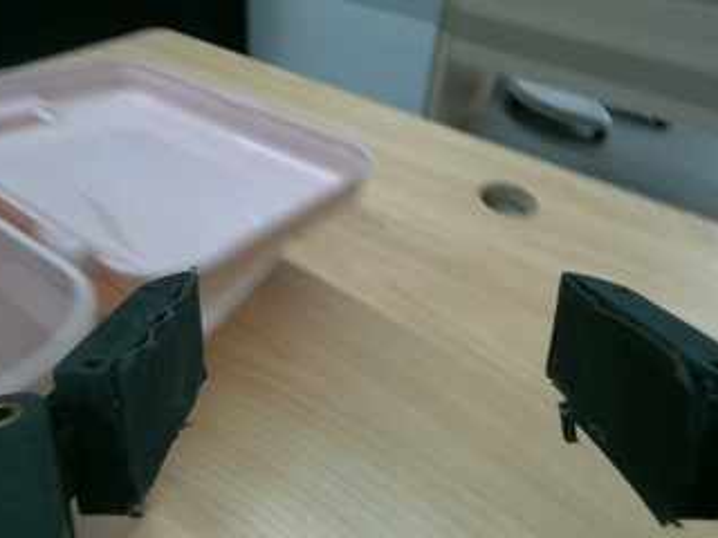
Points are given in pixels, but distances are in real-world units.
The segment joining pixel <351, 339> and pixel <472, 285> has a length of 3.9 inches.
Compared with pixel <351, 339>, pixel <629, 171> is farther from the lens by 49.4 inches.
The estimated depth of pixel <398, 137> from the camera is 19.5 inches.
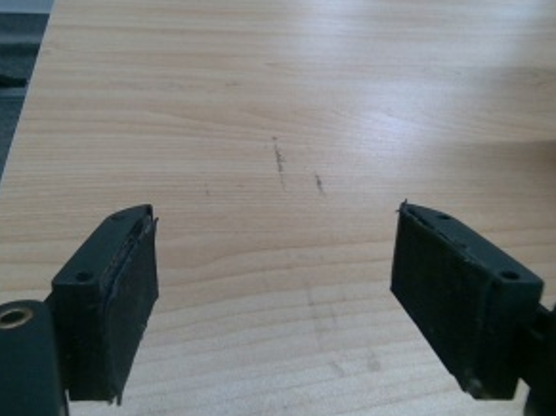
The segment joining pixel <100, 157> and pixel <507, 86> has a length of 15.8 inches.
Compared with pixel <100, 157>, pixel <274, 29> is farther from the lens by 7.2 inches.
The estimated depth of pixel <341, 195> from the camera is 11.7 inches.
